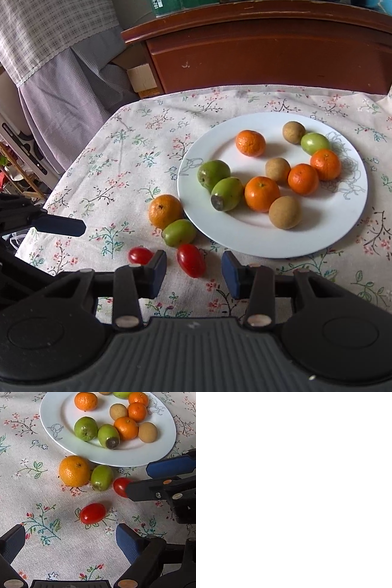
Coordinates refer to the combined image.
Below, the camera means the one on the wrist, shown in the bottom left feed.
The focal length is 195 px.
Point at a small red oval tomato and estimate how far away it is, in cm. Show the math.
Position in the image: (92, 513)
Opposite edges: (81, 520), (105, 506)
Size in pixels = √((105 − 81)² + (520 − 506)²) = 28 px
Physical size ≈ 2.8 cm
Depth = focal length × physical size / size in pixels = 195 × 2.8 / 28 = 19.5 cm
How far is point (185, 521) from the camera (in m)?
0.107
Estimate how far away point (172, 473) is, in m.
0.177
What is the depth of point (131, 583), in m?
0.060
